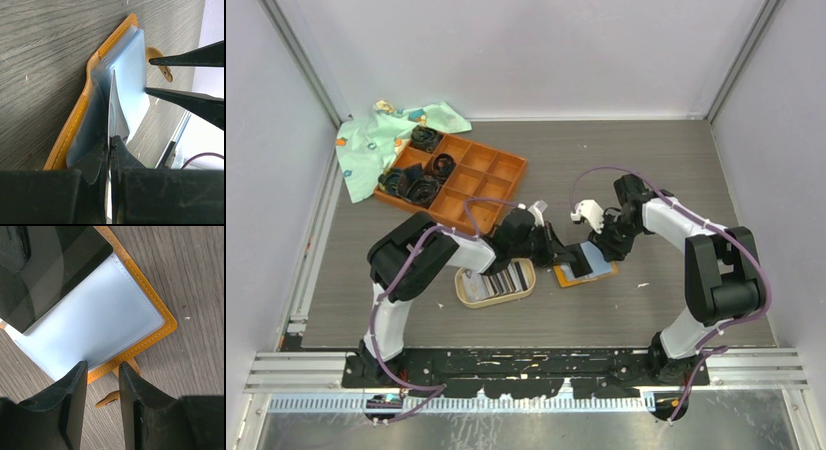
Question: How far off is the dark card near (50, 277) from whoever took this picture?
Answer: 119 mm

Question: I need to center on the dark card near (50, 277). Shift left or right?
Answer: Left

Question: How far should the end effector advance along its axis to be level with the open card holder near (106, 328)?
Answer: 10 mm

